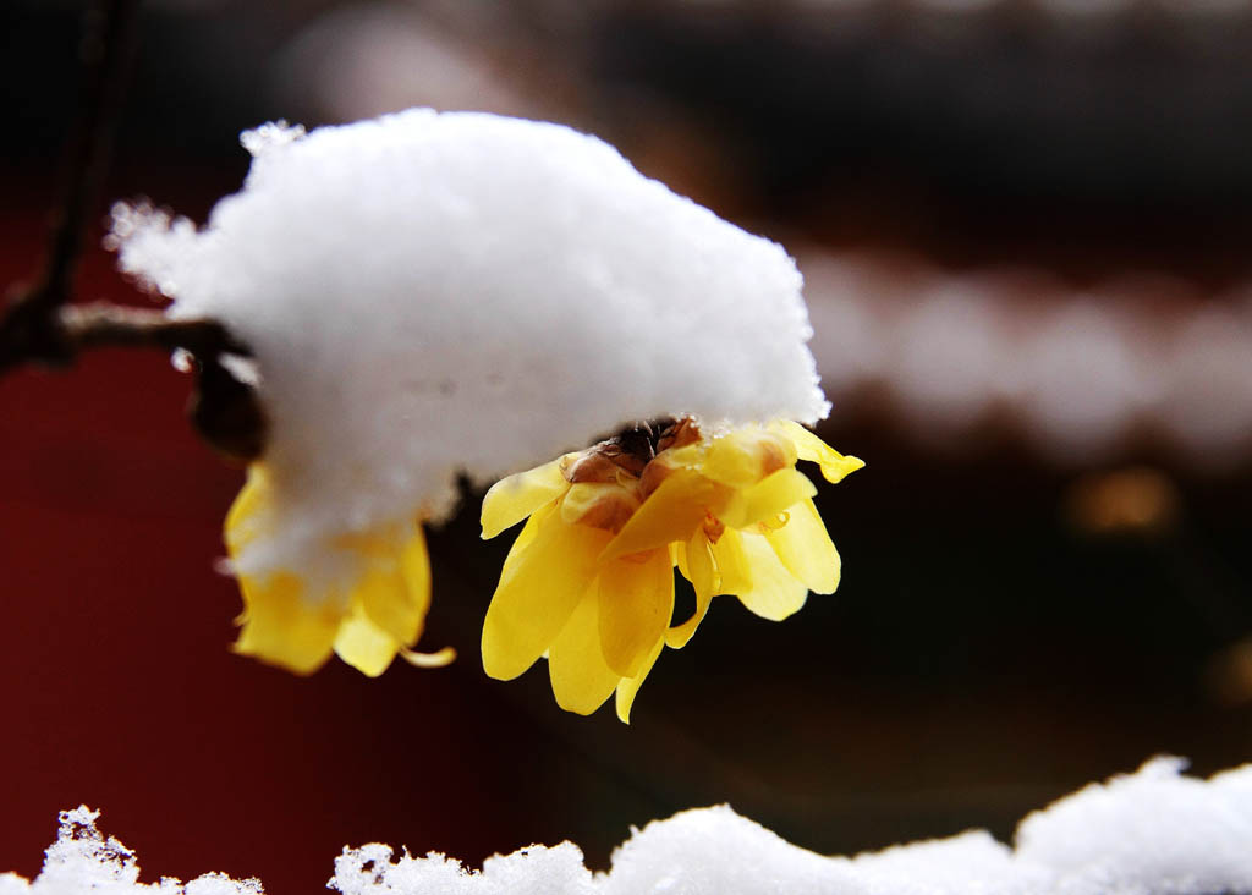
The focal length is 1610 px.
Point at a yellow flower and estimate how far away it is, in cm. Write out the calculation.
Location: (640, 543)
Endpoints: (482, 633), (854, 457)
Span in the image = √((854 − 482)² + (633 − 457)²) = 412 px
Real span ≈ 3.1 cm
Distance = focal length × real span ÷ span in the image = 1610 × 3.1 ÷ 412 = 12.1 cm
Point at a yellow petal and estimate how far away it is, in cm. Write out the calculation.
Location: (538, 594)
Endpoints: (489, 675), (580, 526)
Span in the image = √((580 − 489)² + (675 − 526)²) = 175 px
Real span ≈ 1.3 cm
Distance = focal length × real span ÷ span in the image = 1610 × 1.3 ÷ 175 = 12.0 cm
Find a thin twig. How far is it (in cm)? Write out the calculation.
Location: (144, 330)
Endpoints: (61, 320), (247, 349)
Span in the image = √((247 − 61)² + (349 − 320)²) = 188 px
Real span ≈ 1.1 cm
Distance = focal length × real span ÷ span in the image = 1610 × 1.1 ÷ 188 = 9.4 cm
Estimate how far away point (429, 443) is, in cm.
10.3
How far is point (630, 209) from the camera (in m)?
0.109
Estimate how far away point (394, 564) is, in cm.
10.2
